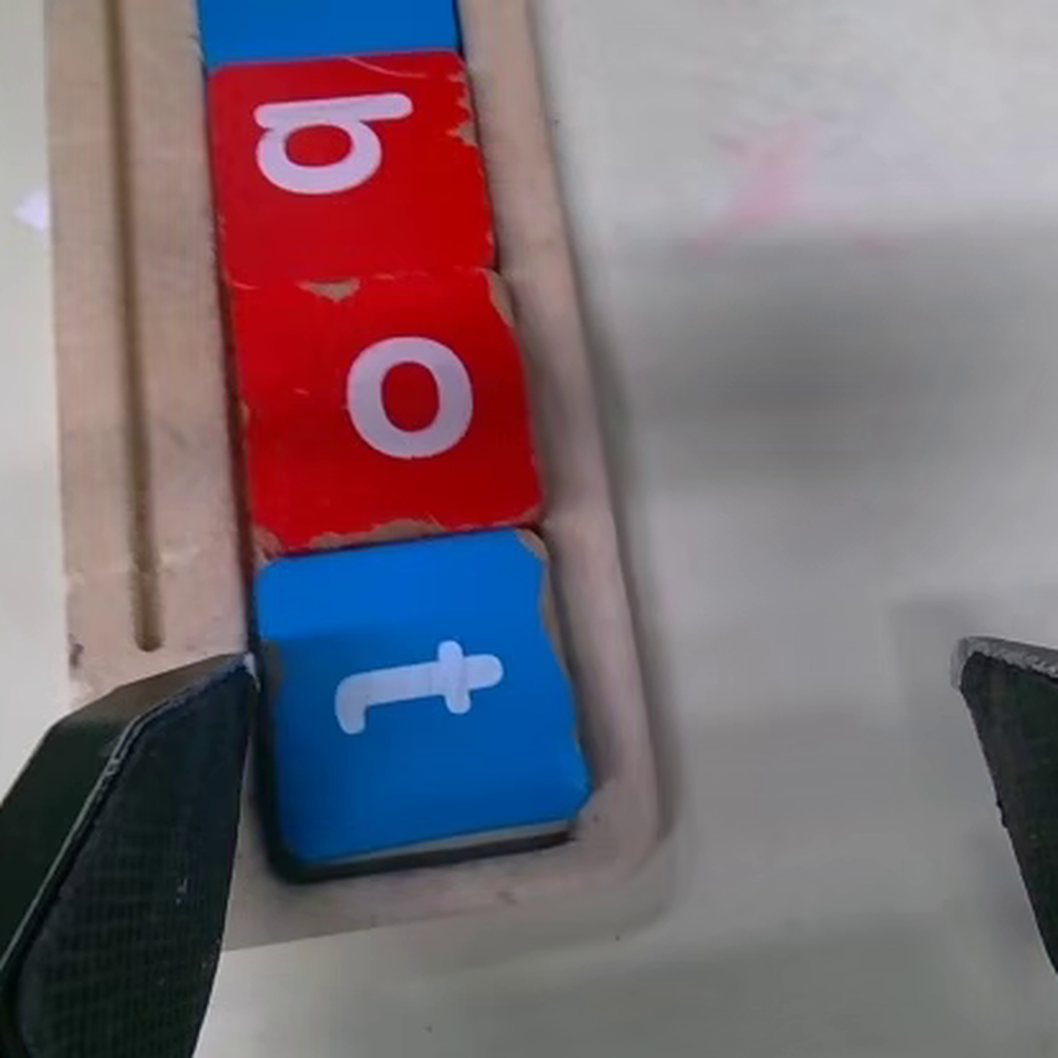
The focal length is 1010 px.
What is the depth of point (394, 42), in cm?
12.5
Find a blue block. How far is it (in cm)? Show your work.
Position in the image: (417, 683)
Edges: (397, 546), (438, 847)
Span in the image = sqrt((438 - 397)^2 + (847 - 546)^2) = 304 px
Physical span ≈ 3.3 cm
Depth = focal length * physical span / span in the image = 1010 * 3.3 / 304 = 11.0 cm
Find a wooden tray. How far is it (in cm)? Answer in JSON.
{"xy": [144, 402], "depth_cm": 12.1}
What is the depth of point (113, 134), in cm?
12.7
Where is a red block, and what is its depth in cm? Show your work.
Position in the image: (343, 159)
Edges: (215, 177), (478, 157)
Span in the image = sqrt((478 - 215)^2 + (177 - 157)^2) = 264 px
Physical span ≈ 3.2 cm
Depth = focal length * physical span / span in the image = 1010 * 3.2 / 264 = 12.2 cm
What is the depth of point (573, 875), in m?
0.122
